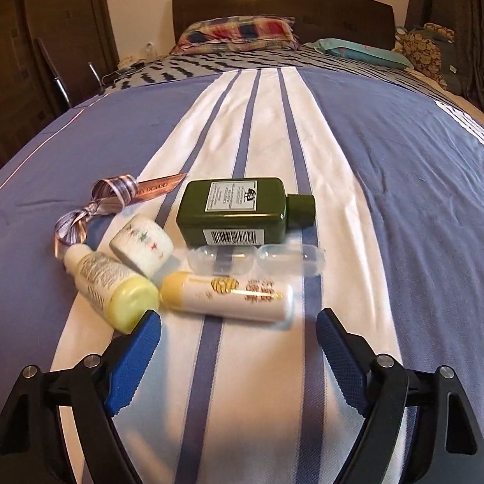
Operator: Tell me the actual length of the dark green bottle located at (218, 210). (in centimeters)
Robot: ~8.1 centimeters
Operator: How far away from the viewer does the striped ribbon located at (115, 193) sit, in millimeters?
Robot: ~164 millimeters
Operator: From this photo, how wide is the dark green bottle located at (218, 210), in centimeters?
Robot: ~4.2 centimeters
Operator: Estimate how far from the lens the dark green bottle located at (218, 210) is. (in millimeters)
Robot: ~134 millimeters
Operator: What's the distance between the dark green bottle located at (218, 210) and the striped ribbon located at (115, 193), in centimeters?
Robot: ~9.1 centimeters
